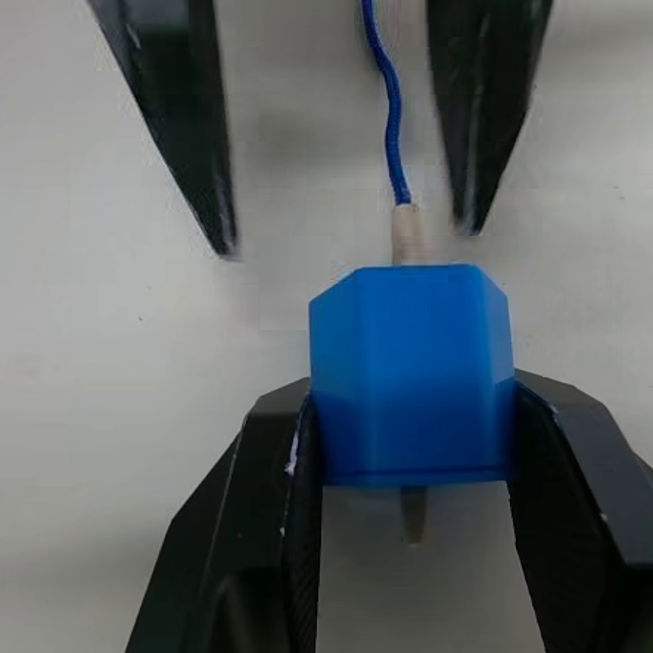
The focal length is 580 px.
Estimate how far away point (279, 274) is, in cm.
10.6
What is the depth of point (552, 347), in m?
0.10
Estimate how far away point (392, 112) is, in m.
0.12
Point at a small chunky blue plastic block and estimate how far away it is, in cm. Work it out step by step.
Pixel: (410, 339)
Opposite edges: (409, 267), (415, 484)
Apparent span = √((415 - 409)² + (484 - 267)²) = 217 px
Physical span ≈ 3.0 cm
Distance from the camera = focal length × physical span / apparent span = 580 × 3.0 / 217 = 8.0 cm
